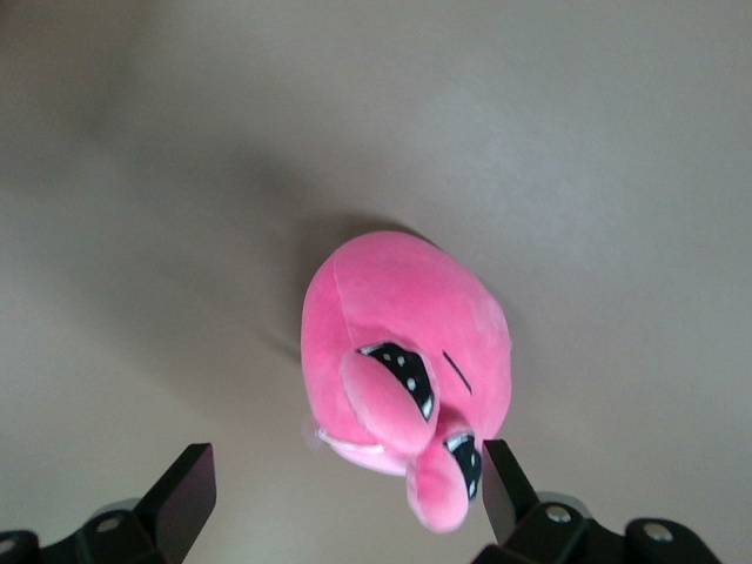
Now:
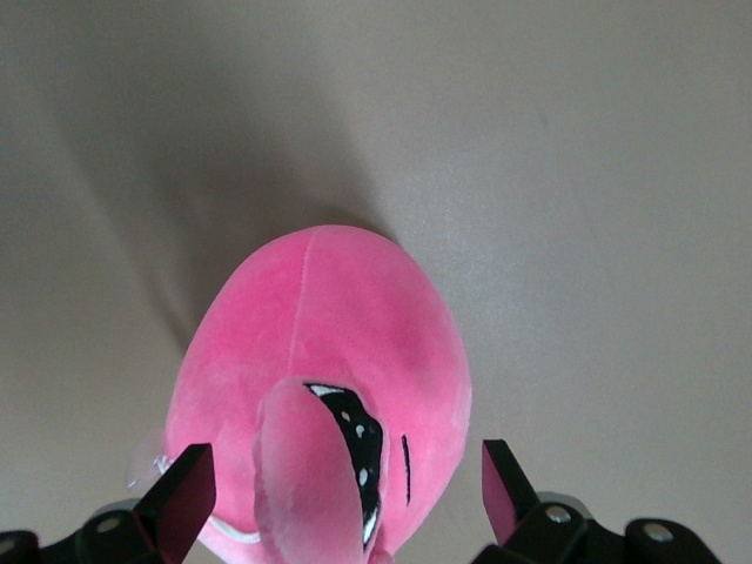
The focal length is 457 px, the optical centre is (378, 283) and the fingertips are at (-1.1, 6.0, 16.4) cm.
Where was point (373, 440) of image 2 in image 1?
[414, 363]
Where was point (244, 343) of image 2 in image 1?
[325, 344]
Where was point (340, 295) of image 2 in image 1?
[363, 289]
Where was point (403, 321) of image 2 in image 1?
[410, 283]
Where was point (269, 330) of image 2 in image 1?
[334, 330]
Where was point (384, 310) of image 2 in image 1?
[394, 283]
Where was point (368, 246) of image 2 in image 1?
[370, 247]
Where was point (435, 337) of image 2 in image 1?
[438, 282]
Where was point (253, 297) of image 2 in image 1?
[318, 316]
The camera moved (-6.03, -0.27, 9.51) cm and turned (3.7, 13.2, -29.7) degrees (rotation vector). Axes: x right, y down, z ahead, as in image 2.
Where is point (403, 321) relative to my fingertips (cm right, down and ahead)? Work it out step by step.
Same point in image 1: (410, 283)
Lens distortion: small
With the camera's turn undone = (410, 283) rotated by (-3.7, -13.2, 29.7) degrees = (297, 301)
Parallax in x = 297 − 403 = -106 px
Pixels from centre = 297 − 378 = -81 px
Depth = (focal length × move right − pixels from centre × move ahead) / parallax = (457 × (-6.03) − (-81) × 9.51) / (-106) = (-2755.71 − (-770.31)) / (-106) = -1985.4 / (-106) = 18.7 cm
Right of the camera = (x − centre x) × depth / focal length = (403 − 378) × 18.7 / 457 = 1.0 cm
Down from the camera = (y − centre y) × depth / focal length = (321 − 283) × 18.7 / 457 = 1.6 cm
From the fingertips = (right, down, depth) − fingertips = (1.0, 1.6, 18.7) − (-1.1, 6.0, 16.4) = (2.1, -4.4, 2.3) cm
Is that point where the fingertips would close? no
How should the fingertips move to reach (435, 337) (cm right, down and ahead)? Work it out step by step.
Same point in image 1: (438, 282)
Lens distortion: small
With the camera's turn undone = (438, 282) rotated by (-3.7, -13.2, 29.7) degrees = (322, 313)
Parallax in x = 322 − 435 = -113 px
Pixels from centre = 322 − 378 = -56 px
Depth = (focal length × move right − pixels from centre × move ahead) / parallax = (457 × (-6.03) − (-56) × 9.51) / (-113) = (-2755.71 − (-532.56)) / (-113) = -2223.15 / (-113) = 19.7 cm
Right of the camera = (x − centre x) × depth / focal length = (435 − 378) × 19.7 / 457 = 2.5 cm
Down from the camera = (y − centre y) × depth / focal length = (337 − 283) × 19.7 / 457 = 2.3 cm
From the fingertips = (right, down, depth) − fingertips = (2.5, 2.3, 19.7) − (-1.1, 6.0, 16.4) = (3.6, -3.7, 3.3) cm
Is that point where the fingertips would close? no
